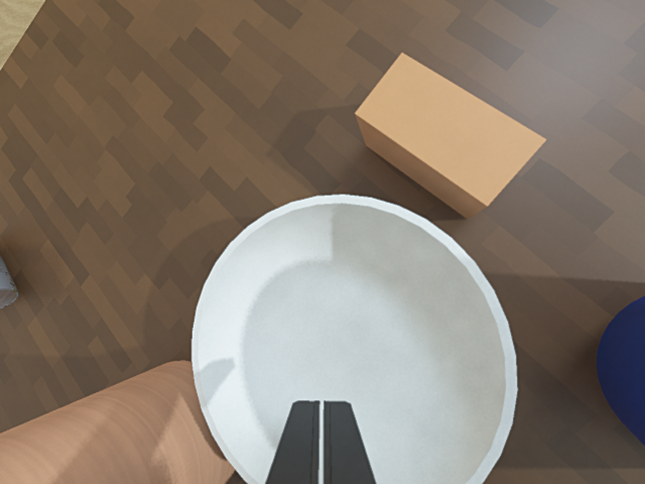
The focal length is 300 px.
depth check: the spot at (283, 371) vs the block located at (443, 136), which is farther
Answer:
the spot at (283, 371)
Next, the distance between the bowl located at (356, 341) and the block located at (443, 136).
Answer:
9.1 centimeters
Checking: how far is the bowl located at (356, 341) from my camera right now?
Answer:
13.5 centimeters
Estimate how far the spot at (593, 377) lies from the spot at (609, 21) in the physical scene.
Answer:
14.1 centimeters
